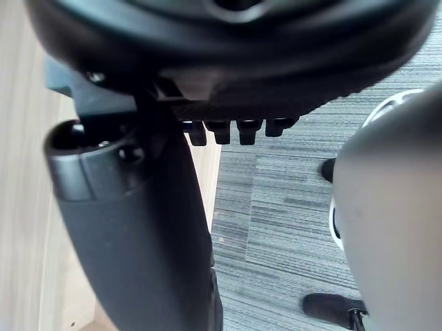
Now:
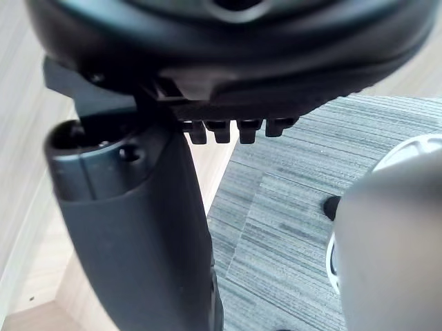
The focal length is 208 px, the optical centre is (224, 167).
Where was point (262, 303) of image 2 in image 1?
[285, 275]
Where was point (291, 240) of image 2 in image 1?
[298, 211]
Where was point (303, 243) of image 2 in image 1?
[310, 211]
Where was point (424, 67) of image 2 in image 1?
hidden
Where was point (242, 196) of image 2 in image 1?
[241, 182]
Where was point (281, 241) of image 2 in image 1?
[289, 215]
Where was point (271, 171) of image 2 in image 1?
[263, 151]
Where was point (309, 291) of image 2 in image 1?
[325, 254]
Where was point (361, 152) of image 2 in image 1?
[345, 110]
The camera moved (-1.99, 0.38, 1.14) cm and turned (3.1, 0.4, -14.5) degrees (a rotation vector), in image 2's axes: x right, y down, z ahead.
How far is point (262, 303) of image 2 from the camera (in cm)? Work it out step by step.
In image 1: (285, 275)
Lens distortion: small
Corrected for the turn = (285, 275) rotated by (-3.1, -0.4, 14.5) degrees = (254, 302)
Parallax in x = 254 - 262 = -8 px, too small to triangulate
Estimated depth ≈ 54.1 cm
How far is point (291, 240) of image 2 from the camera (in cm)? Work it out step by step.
In image 1: (298, 211)
Lens distortion: small
Corrected for the turn = (298, 211) rotated by (-3.1, -0.4, 14.5) degrees = (283, 240)
Parallax in x = 283 - 291 = -8 px, too small to triangulate
Estimated depth ≈ 54.7 cm
